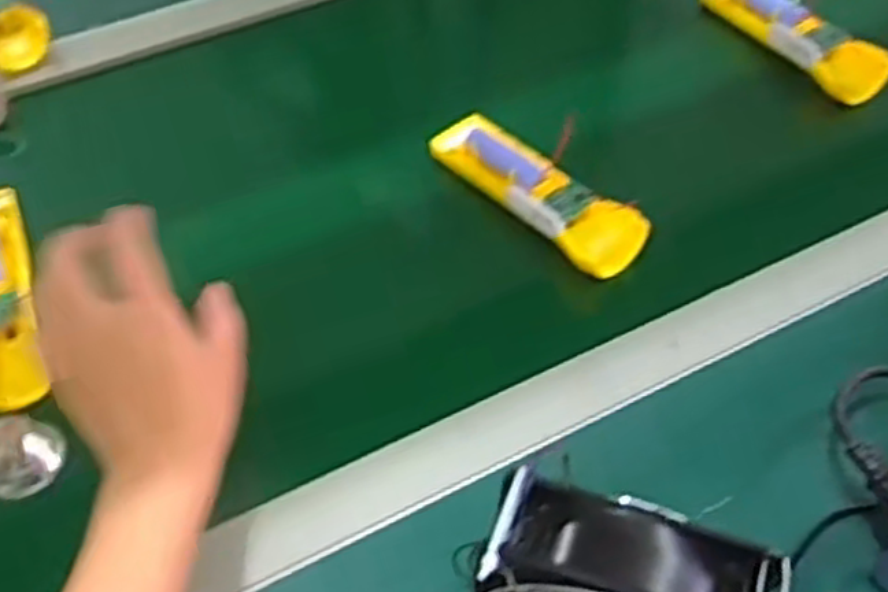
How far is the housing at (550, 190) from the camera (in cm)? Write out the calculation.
Endpoints: (454, 123), (635, 260)
Real size ≈ 15.4 cm
Size in pixels = √((635 - 454)² + (260 - 123)²) = 227 px
Focal length ≈ 960 px
Distance = focal length × real size / size in pixels = 960 × 15.4 / 227 = 65.1 cm
